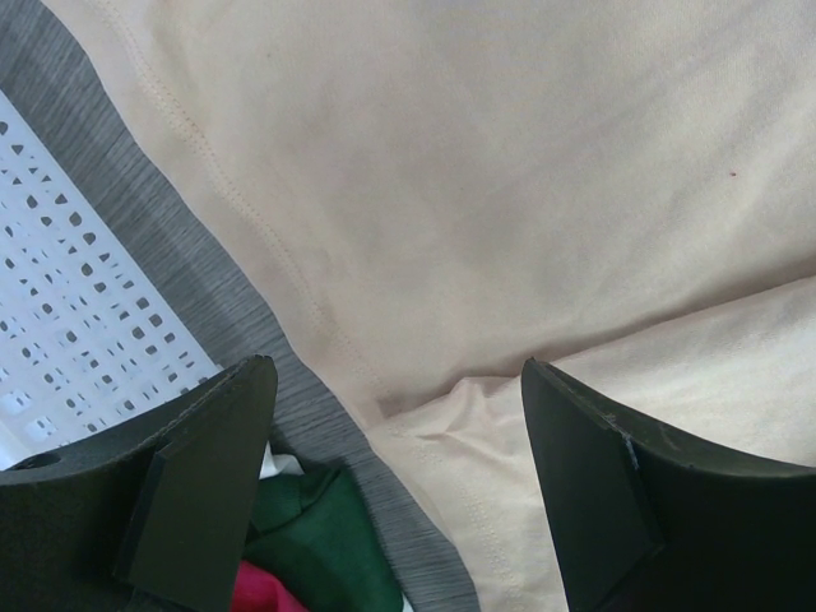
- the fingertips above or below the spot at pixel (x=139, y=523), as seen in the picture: above
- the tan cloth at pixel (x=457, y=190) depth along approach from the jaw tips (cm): 6.0
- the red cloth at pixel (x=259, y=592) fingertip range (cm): 15.1
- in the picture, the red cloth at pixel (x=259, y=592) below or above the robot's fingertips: below
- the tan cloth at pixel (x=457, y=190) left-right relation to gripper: right
